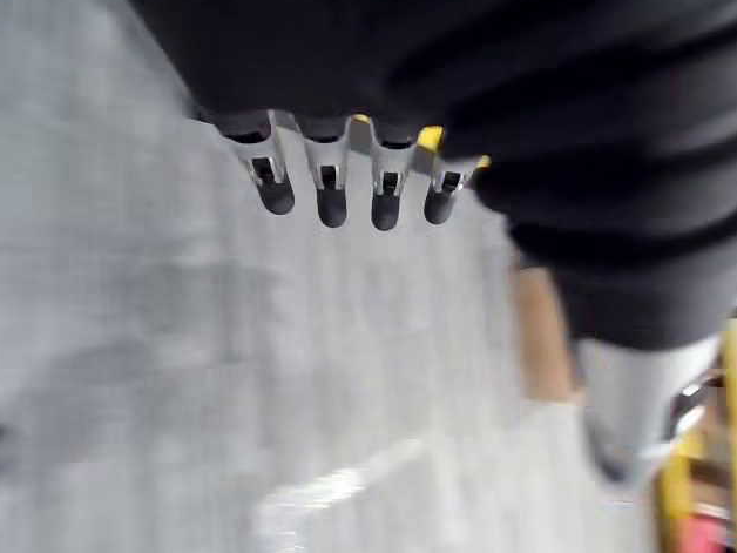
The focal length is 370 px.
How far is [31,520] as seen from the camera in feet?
1.133

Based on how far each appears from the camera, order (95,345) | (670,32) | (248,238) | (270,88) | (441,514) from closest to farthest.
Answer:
1. (670,32)
2. (270,88)
3. (95,345)
4. (248,238)
5. (441,514)

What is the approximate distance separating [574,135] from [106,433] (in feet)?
1.671

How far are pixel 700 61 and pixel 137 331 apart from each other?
1.679ft

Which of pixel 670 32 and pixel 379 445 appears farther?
pixel 379 445

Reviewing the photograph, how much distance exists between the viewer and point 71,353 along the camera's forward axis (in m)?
0.399

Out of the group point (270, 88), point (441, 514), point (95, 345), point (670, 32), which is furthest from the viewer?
point (441, 514)

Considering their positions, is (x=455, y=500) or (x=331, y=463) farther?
(x=455, y=500)

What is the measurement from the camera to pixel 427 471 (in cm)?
68.0

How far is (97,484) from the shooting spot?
38.6cm

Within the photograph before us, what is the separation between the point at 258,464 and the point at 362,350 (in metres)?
0.235

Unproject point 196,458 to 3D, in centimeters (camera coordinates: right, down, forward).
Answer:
(-21.5, 22.8, 44.6)

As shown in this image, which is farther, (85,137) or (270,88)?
(85,137)

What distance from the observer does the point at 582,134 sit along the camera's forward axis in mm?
78

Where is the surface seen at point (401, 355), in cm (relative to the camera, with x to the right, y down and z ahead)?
(6.3, 15.2, 68.6)

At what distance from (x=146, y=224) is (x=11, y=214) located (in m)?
0.124

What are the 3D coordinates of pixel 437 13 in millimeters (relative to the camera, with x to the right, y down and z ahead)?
(12, -44, 63)

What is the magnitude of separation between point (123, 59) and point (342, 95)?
54.8 centimetres

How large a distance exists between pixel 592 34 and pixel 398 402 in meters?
0.659

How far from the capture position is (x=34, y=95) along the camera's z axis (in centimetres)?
41.6

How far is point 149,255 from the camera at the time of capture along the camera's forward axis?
45.7cm

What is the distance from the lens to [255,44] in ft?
0.237

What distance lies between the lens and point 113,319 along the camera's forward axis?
42.6cm
